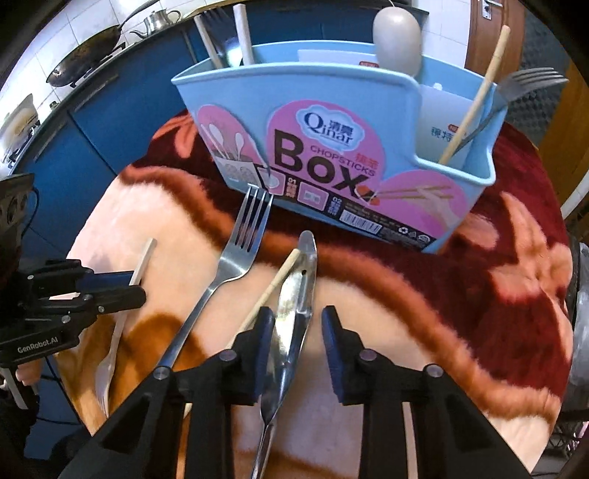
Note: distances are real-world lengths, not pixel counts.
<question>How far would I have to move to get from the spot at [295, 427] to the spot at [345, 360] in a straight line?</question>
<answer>2.4 inches.</answer>
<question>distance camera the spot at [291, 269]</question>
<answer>5.1 inches.</answer>
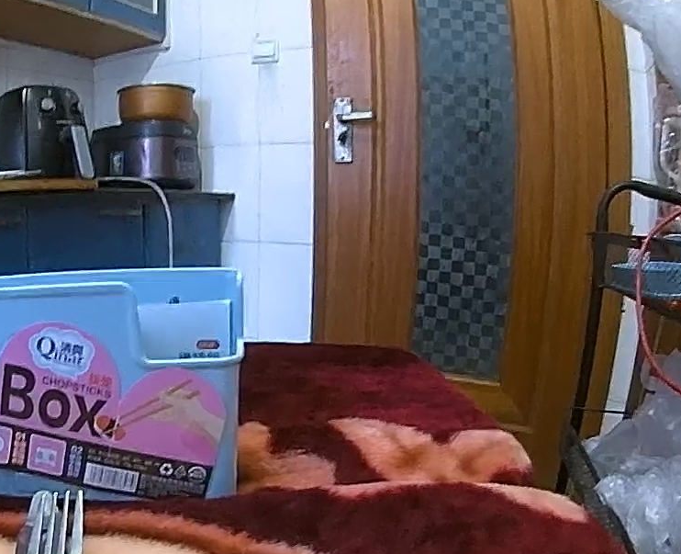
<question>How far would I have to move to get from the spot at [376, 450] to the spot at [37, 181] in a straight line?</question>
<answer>34.1 inches.</answer>
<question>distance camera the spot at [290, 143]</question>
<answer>63.5 inches.</answer>
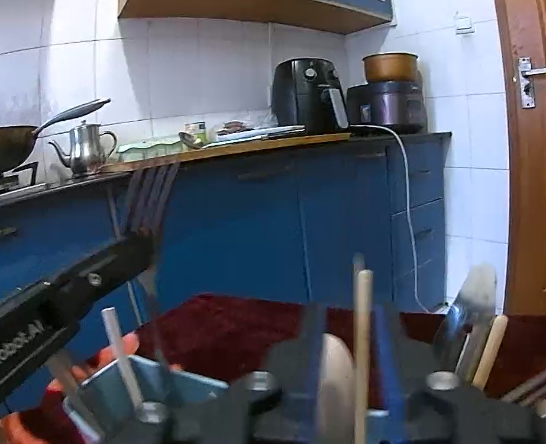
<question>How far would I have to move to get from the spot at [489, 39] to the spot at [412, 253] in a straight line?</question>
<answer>34.8 inches.</answer>
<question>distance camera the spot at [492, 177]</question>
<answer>47.2 inches.</answer>
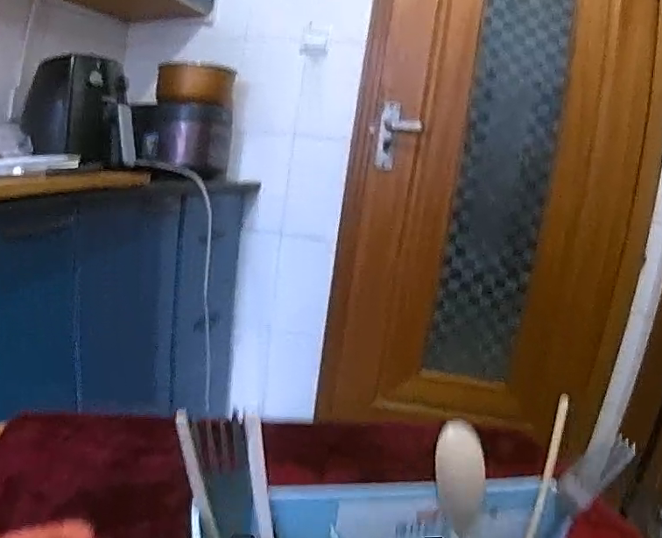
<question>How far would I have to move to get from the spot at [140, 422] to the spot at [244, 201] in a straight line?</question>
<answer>46.3 inches.</answer>
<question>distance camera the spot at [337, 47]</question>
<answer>58.5 inches.</answer>
